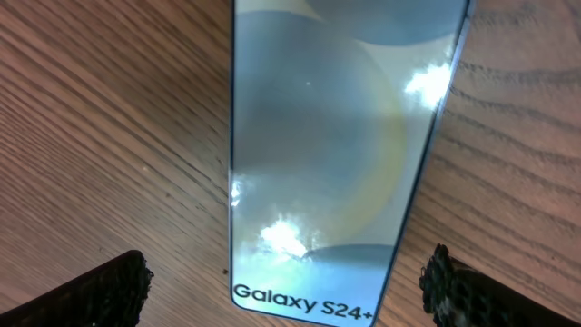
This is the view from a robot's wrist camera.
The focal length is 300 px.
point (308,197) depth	0.122 metres
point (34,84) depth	0.130 metres
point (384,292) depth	0.137 metres
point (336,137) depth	0.111 metres
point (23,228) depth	0.167 metres
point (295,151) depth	0.116 metres
